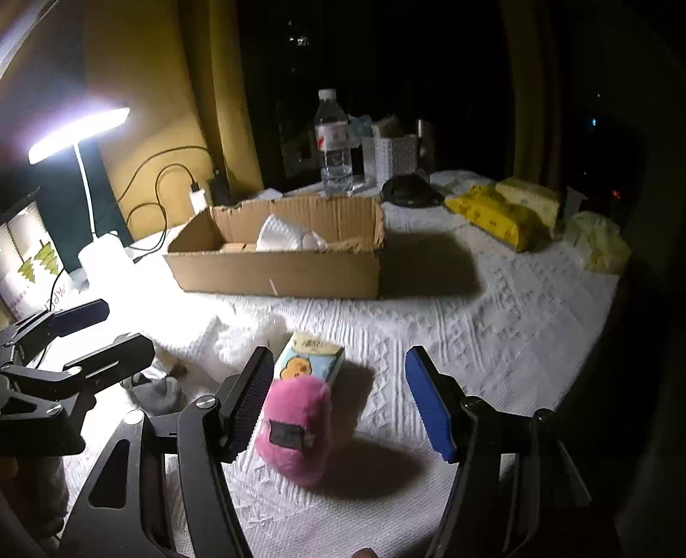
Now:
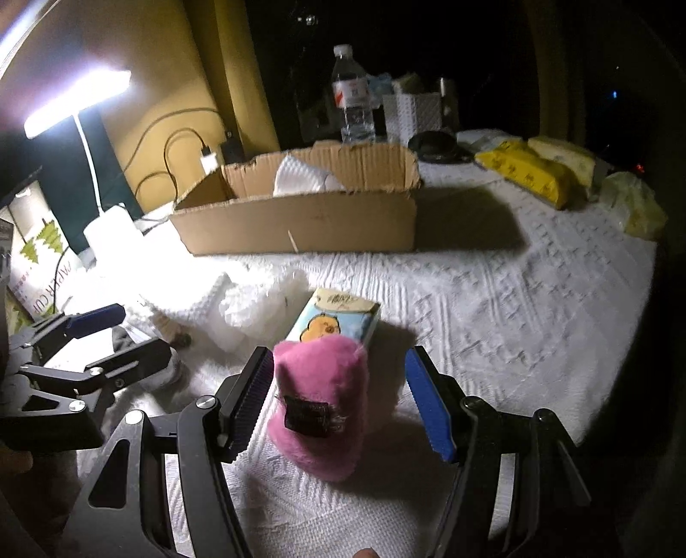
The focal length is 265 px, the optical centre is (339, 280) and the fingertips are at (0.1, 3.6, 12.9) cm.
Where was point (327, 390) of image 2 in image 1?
[301, 416]
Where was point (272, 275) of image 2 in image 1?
[257, 320]
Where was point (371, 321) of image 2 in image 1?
[336, 363]
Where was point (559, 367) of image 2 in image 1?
[499, 399]
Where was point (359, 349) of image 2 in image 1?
[324, 387]
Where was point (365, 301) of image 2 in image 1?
[332, 345]
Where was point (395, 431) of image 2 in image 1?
[355, 448]
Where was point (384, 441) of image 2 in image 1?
[346, 455]
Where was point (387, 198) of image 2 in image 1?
[355, 257]
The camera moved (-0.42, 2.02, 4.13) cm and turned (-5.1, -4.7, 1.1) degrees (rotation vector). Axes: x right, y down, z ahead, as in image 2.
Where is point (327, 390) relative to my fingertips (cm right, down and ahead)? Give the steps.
Match in image 1: (301, 416)
Lens distortion: too large to triangulate
Depth by eye ~ 10.0 cm
Right of the camera ~ -0.5 cm
Down from the camera ~ 4.4 cm
From the fingertips = (right, down, depth) - fingertips = (-0.5, 4.4, 10.0) - (0.1, 3.6, 12.9) = (-0.6, 0.8, -2.9) cm
Would the fingertips close on that exact spot? maybe
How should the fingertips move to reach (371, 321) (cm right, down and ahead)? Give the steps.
Match in image 1: (336, 363)
Lens distortion: too large to triangulate
Depth by eye ~ 16.0 cm
Right of the camera = (x - centre x) * depth / focal length = (371 - 339) * 16.0 / 265 = 1.9 cm
Down from the camera = (y - centre y) * depth / focal length = (321 - 280) * 16.0 / 265 = 2.5 cm
From the fingertips = (right, down, depth) - fingertips = (1.9, 2.5, 16.0) - (0.1, 3.6, 12.9) = (1.8, -1.1, 3.1) cm
Would the fingertips close on that exact spot? no
